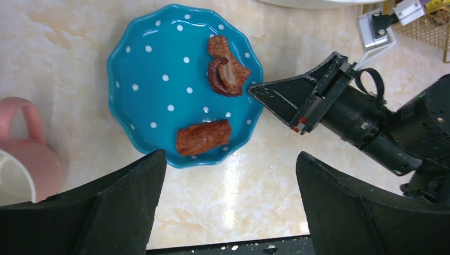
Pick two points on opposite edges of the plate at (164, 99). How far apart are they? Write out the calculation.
True span ≈ 19.3 cm
Opposite edges: (109, 90), (261, 81)
Apparent span = √((261 - 109)² + (90 - 81)²) = 152 px
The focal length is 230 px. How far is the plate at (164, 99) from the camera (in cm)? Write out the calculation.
Distance = focal length · true span / apparent span = 230 · 19.3 / 152 = 29.2 cm
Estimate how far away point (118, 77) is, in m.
0.26
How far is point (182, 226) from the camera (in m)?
0.31
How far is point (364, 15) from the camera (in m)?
0.25
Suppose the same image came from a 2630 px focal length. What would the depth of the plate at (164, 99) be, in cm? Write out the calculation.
Distance = focal length · true span / apparent span = 2630 · 19.3 / 152 = 333.9 cm
